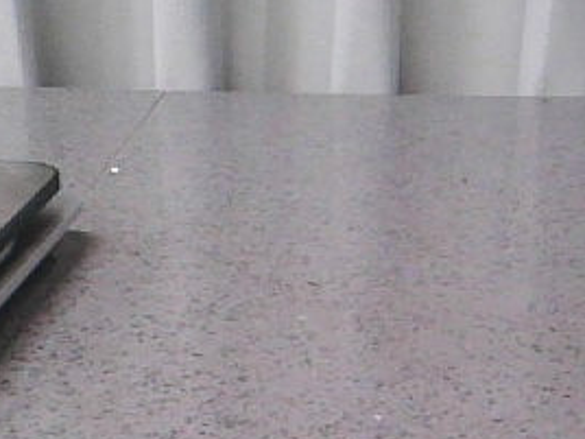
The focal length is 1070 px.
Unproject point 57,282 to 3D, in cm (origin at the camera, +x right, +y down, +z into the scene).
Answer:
(-9.7, 2.6, 44.6)

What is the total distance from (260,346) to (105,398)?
0.064 meters

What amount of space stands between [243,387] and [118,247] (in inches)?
5.73

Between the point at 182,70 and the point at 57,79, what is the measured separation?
0.096 meters

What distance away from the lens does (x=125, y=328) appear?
1.329 ft

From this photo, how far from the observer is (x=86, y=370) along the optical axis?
0.372 meters

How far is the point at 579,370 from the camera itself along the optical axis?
374mm

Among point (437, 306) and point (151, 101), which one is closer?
point (437, 306)

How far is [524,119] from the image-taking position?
0.721m

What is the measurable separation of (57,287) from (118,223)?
79mm

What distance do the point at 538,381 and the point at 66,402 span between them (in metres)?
0.159

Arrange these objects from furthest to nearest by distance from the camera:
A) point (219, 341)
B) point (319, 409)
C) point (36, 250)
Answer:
point (36, 250) > point (219, 341) > point (319, 409)

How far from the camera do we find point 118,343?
393 mm

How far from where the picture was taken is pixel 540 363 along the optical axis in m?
0.379

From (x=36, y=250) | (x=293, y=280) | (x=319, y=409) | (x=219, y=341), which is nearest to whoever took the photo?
(x=319, y=409)

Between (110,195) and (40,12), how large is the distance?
0.288m

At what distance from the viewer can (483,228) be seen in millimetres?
514

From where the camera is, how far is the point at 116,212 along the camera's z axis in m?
0.532

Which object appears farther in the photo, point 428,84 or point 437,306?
point 428,84

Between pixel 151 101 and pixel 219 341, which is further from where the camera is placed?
pixel 151 101

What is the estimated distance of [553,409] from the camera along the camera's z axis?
13.73 inches

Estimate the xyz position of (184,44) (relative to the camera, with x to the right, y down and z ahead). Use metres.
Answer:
(-0.078, -0.126, 0.785)

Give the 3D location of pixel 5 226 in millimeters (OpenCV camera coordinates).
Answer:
(-107, 3, 406)
